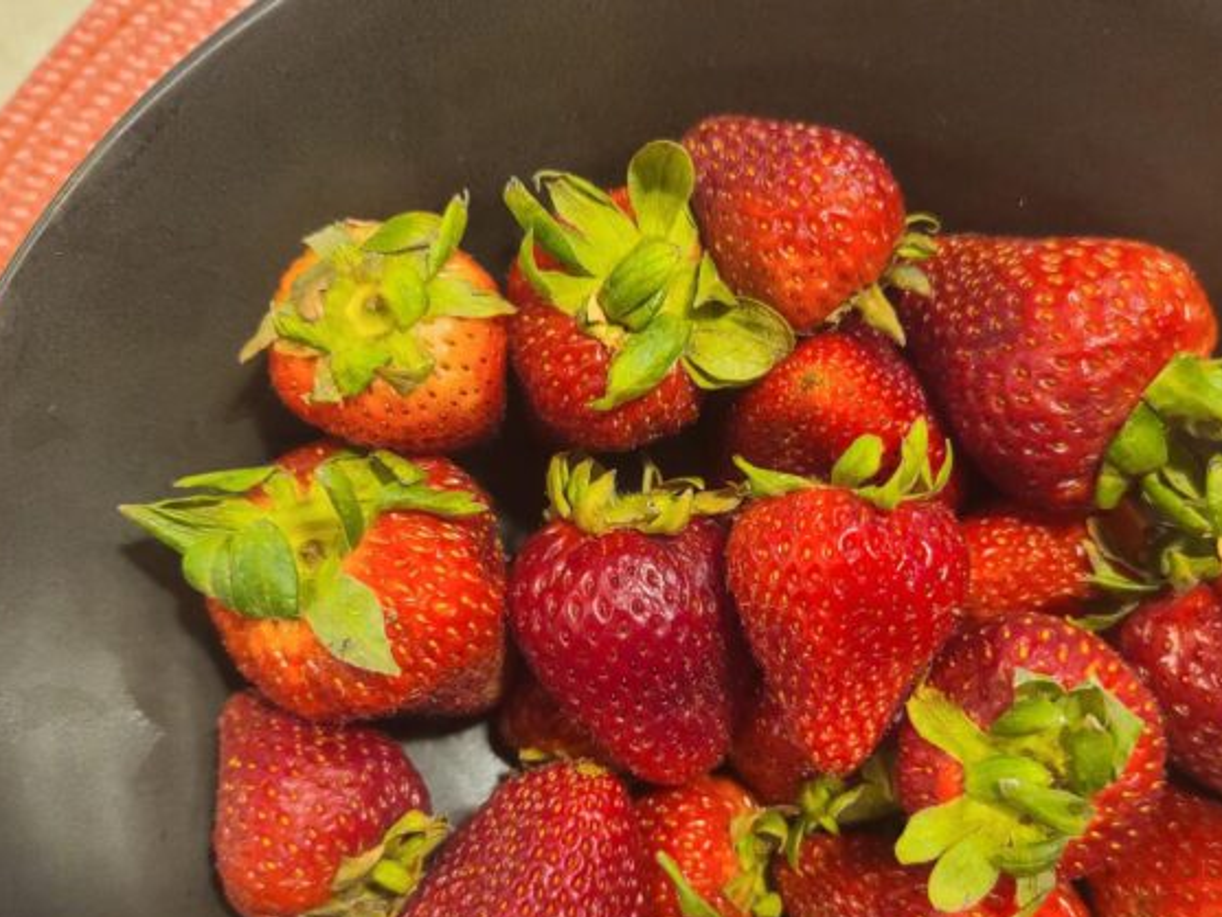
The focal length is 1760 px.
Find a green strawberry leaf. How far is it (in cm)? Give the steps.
Position in the image: (736, 345)
Edges: (687, 365), (786, 323)
Apparent size = √((786 - 687)² + (365 - 323)²) = 108 px
Physical size ≈ 1.4 cm
Depth = focal length · physical size / apparent size = 1760 · 1.4 / 108 = 22.8 cm
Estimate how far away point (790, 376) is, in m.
0.23
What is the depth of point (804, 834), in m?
0.25
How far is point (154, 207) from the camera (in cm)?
23.3
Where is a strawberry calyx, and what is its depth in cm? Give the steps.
Position in the image: (299, 542)
Edges: (119, 507), (483, 512)
Apparent size = √((483 - 119)² + (512 - 507)²) = 364 px
Physical size ≈ 4.6 cm
Depth = focal length · physical size / apparent size = 1760 · 4.6 / 364 = 22.2 cm
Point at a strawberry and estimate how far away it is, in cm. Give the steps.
Position in the image: (345, 580)
Edges: (126, 505), (503, 641)
Apparent size = √((503 - 126)² + (641 - 505)²) = 401 px
Physical size ≈ 5.2 cm
Depth = focal length · physical size / apparent size = 1760 · 5.2 / 401 = 22.8 cm
